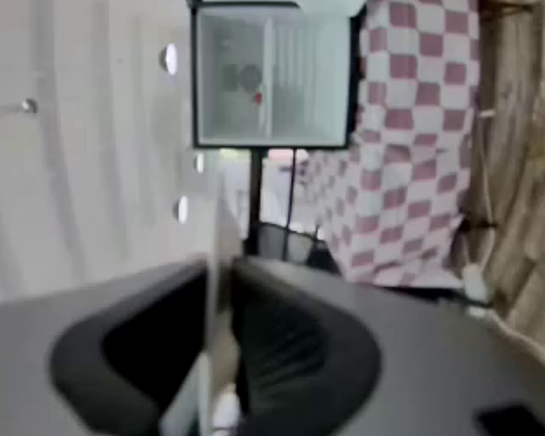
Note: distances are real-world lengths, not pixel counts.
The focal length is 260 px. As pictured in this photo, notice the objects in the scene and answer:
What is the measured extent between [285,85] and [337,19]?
0.283 metres

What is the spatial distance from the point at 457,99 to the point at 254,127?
63.2 centimetres

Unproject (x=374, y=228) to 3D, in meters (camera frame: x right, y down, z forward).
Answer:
(0.300, 0.039, 0.798)

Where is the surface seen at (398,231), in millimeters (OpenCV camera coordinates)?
(387, 55, 821)

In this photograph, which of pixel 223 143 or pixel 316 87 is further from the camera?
pixel 316 87

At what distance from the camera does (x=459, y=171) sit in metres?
0.747

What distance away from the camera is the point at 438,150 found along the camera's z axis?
694 millimetres

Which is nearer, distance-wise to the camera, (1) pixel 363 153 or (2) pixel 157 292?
(2) pixel 157 292

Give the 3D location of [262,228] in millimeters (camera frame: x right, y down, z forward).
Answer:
(-45, 51, 1296)

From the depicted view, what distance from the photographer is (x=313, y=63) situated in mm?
793

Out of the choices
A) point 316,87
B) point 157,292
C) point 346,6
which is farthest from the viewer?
point 316,87

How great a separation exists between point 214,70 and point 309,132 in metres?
0.383

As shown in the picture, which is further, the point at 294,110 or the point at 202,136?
the point at 294,110

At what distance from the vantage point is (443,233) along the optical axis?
869 mm

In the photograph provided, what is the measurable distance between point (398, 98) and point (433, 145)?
181 mm

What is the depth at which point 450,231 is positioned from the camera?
2.867ft

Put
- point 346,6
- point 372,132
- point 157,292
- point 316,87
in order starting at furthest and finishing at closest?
point 316,87, point 372,132, point 346,6, point 157,292

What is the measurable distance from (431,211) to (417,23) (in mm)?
545

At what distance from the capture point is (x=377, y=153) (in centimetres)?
67.4

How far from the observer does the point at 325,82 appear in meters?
0.788

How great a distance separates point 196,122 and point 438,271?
0.979 meters

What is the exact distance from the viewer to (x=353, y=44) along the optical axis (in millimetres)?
609

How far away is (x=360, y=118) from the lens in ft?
2.324
